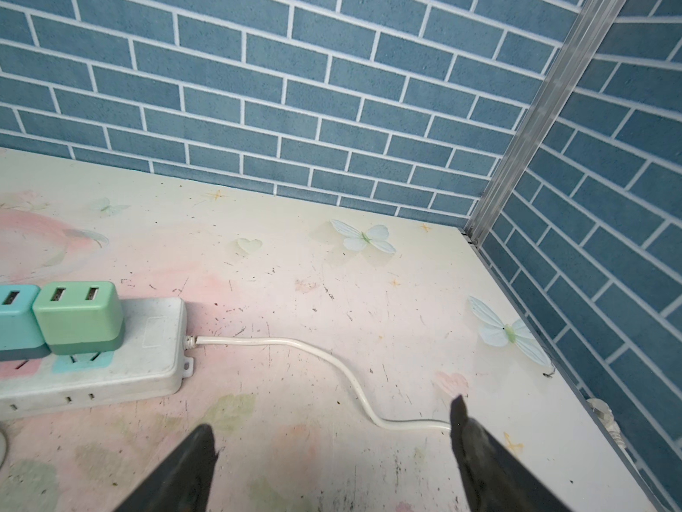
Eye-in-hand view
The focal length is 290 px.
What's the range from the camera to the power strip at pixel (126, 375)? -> Roughly 20.1 cm
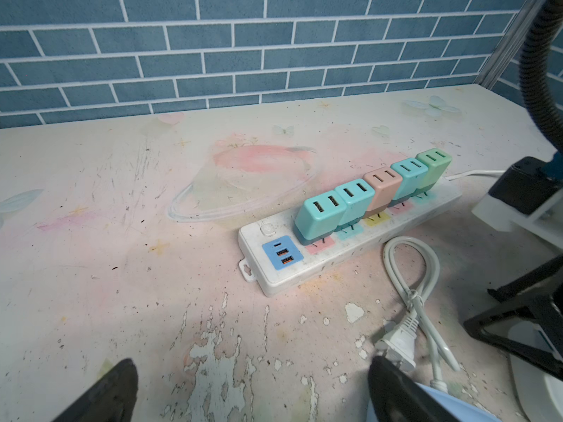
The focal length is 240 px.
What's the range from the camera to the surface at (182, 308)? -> Roughly 23.1 cm
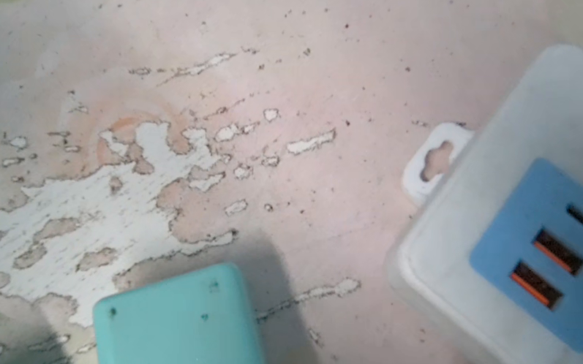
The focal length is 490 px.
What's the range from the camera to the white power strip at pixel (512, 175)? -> Roughly 13.0 cm
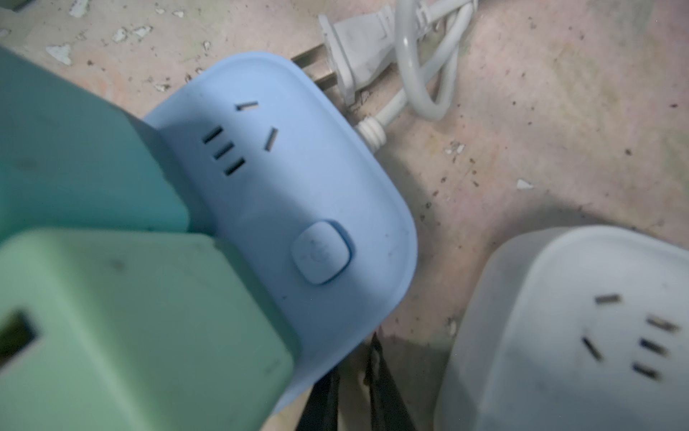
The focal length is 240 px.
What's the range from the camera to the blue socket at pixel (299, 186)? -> Roughly 7.6 cm
